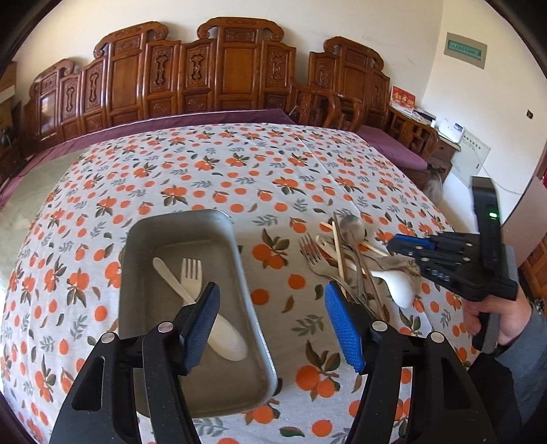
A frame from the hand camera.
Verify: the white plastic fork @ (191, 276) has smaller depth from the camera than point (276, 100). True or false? True
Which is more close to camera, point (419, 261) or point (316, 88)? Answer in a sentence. Point (419, 261) and point (316, 88) differ in depth, and the closer of them is point (419, 261).
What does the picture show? A grey tub holding a pale spoon and fork sits on a table with a floral cloth, next to a pile of utensils, with black gripper fingers in front and a hand holding a similar black device at the right.
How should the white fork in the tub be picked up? Grip it gently by its handle, keeping clear of the tines.
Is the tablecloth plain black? No, it has a floral pattern.
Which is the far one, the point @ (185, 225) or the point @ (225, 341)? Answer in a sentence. From the camera's viewpoint, the farther of the point @ (185, 225) and the point @ (225, 341) is the point @ (185, 225).
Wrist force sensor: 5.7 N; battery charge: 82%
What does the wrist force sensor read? The wrist force sensor reads 5.7 N.
